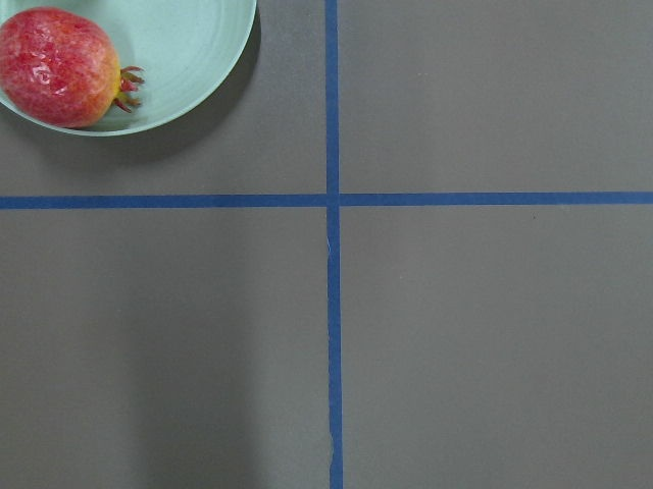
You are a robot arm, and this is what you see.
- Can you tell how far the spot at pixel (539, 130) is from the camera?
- The depth is 394 millimeters.
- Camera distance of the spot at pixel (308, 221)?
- The camera is 381 millimeters from the spot at pixel (308, 221).
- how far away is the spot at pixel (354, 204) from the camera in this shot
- Close to 383 millimeters.
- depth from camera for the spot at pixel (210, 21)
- Depth: 371 millimeters.
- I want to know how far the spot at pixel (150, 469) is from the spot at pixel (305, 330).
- ~162 millimeters
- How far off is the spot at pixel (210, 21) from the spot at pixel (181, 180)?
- roughly 128 millimeters
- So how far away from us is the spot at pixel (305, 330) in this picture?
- I'd estimate 378 millimeters.
